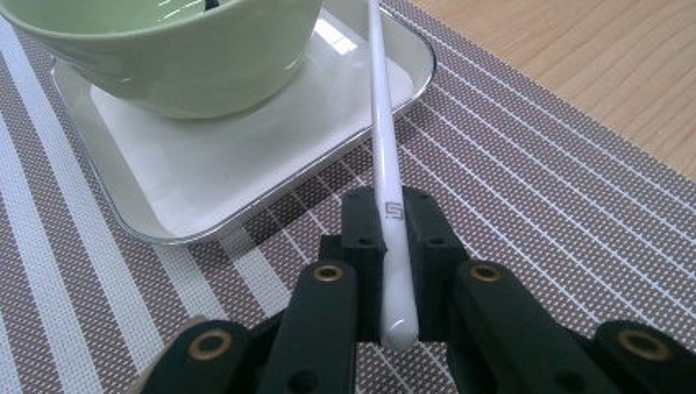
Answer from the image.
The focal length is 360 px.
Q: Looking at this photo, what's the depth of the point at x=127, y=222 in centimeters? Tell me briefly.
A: Looks like 13.0cm.
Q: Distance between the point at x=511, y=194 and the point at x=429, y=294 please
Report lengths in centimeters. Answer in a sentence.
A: My estimate is 8.7cm.
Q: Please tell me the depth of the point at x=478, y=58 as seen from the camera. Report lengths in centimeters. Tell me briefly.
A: Somewhere near 18.6cm.
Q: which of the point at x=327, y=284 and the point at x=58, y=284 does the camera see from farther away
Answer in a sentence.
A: It would be the point at x=58, y=284.
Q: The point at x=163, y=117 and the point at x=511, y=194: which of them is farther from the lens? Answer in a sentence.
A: The point at x=163, y=117 is deeper.
